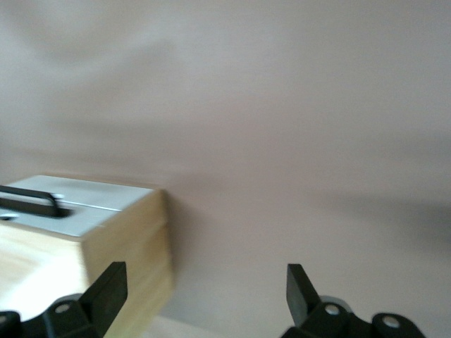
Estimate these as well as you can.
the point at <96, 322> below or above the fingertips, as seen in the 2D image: below
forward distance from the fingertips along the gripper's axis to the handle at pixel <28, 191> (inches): 11.1
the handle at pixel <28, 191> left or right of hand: left
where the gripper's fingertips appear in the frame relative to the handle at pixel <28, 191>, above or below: below
